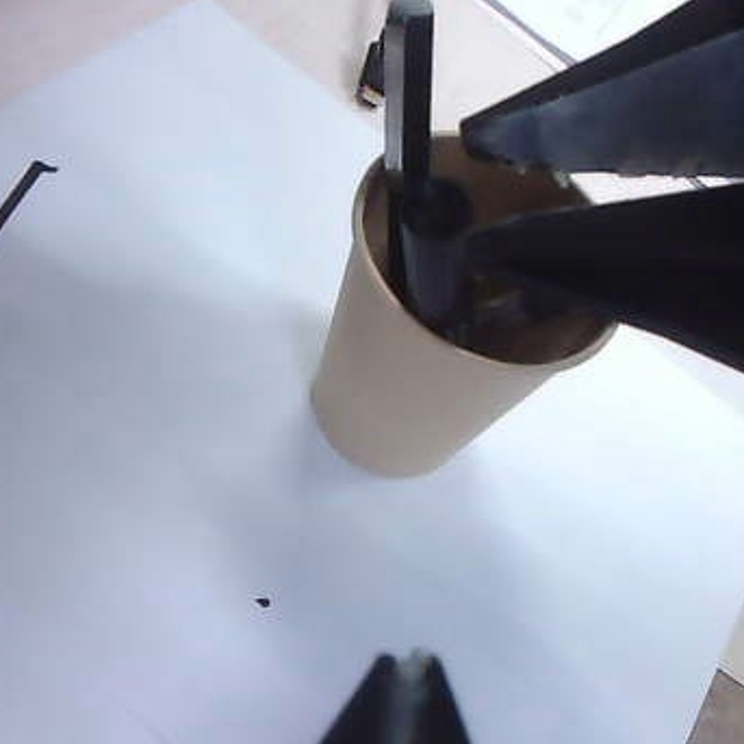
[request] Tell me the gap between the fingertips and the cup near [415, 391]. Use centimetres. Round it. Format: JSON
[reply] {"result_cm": 16}
